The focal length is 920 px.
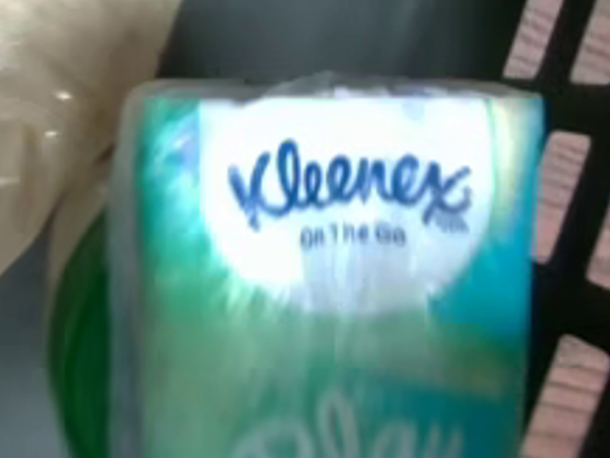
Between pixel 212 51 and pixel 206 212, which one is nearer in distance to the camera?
pixel 206 212

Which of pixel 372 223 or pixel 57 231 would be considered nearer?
pixel 372 223

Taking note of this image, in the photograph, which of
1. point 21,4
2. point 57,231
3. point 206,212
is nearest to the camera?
point 206,212

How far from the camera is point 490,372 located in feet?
0.395

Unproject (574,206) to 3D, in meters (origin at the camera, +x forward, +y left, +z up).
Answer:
(0.179, -0.049, 0.005)

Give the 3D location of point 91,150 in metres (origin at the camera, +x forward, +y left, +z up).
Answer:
(0.199, 0.048, 0.017)

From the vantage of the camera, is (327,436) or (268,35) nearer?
(327,436)

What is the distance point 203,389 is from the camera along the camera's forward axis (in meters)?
0.109

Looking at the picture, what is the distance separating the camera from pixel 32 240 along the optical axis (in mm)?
201

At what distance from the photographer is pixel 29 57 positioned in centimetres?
18.5

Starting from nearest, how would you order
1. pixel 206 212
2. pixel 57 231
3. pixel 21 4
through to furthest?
pixel 206 212 → pixel 21 4 → pixel 57 231

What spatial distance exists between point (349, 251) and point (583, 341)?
71 mm

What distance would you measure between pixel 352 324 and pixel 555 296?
7.4 cm

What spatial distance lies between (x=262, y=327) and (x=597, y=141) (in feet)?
0.315

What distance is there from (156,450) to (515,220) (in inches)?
2.05

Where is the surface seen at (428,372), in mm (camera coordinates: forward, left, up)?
(117, -14, -17)

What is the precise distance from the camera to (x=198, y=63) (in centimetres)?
21.3

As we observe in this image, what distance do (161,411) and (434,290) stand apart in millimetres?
36

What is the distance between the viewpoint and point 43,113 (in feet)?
0.623

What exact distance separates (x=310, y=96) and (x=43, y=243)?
0.388 ft

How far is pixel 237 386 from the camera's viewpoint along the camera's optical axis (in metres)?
0.110

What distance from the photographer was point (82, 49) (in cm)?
19.2

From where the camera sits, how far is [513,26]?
0.703ft
